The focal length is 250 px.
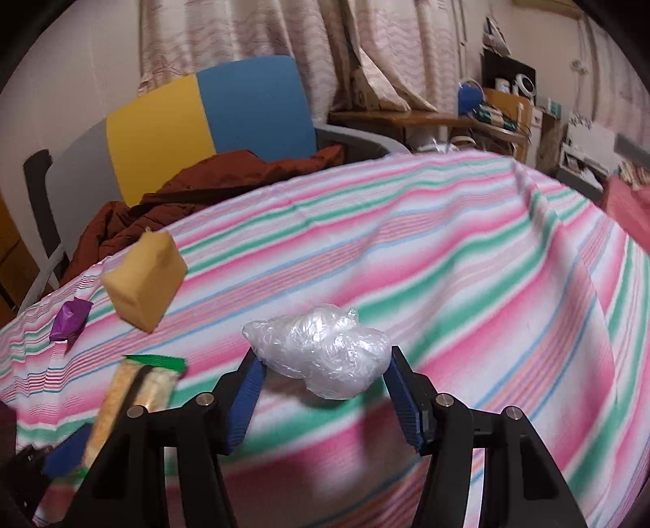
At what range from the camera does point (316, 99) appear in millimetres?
853

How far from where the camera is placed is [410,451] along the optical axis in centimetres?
9.4

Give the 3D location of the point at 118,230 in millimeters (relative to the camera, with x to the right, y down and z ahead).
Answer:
(-460, -121, 411)

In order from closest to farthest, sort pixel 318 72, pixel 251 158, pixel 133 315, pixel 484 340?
1. pixel 484 340
2. pixel 133 315
3. pixel 251 158
4. pixel 318 72

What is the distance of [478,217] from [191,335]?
11.97 inches

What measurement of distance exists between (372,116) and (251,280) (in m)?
0.896

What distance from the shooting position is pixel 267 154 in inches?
30.88

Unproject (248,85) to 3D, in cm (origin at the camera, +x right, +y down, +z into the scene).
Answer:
(-26.4, -69.3, 64.0)

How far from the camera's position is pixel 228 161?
16.94 inches

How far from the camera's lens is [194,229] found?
0.287m

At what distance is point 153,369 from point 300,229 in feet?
0.616

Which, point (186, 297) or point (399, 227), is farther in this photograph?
point (399, 227)

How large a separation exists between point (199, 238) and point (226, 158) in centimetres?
26.4

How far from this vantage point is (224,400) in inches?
2.93

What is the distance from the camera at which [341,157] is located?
535 millimetres

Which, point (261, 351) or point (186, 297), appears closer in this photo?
point (261, 351)

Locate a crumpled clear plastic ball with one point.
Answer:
(325, 349)

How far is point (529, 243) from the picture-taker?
19.2 centimetres
